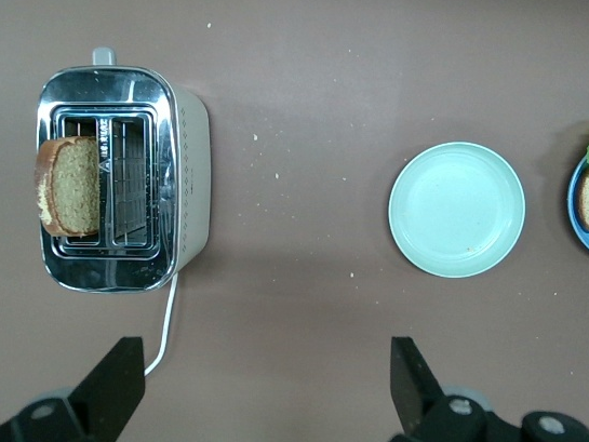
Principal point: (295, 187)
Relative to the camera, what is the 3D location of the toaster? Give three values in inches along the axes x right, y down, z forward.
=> (-6.1, -2.6, 17.4)
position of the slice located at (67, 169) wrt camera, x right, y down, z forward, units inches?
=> (-9.1, -0.7, 16.7)
